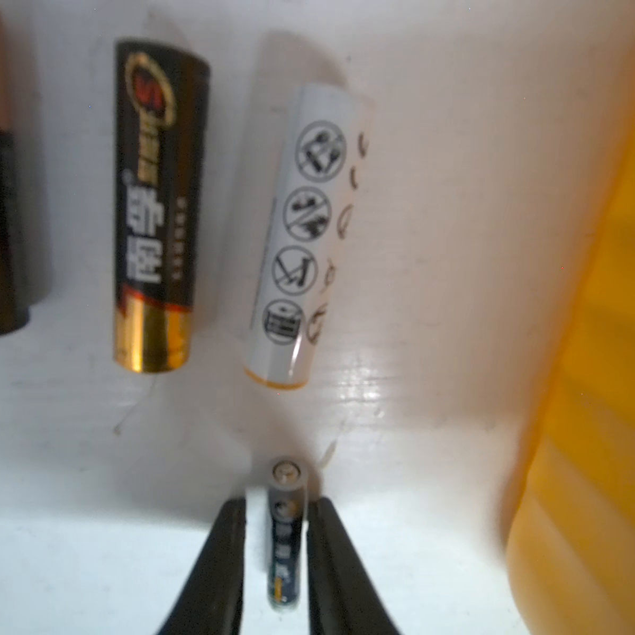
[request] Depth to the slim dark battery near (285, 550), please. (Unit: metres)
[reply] 0.09
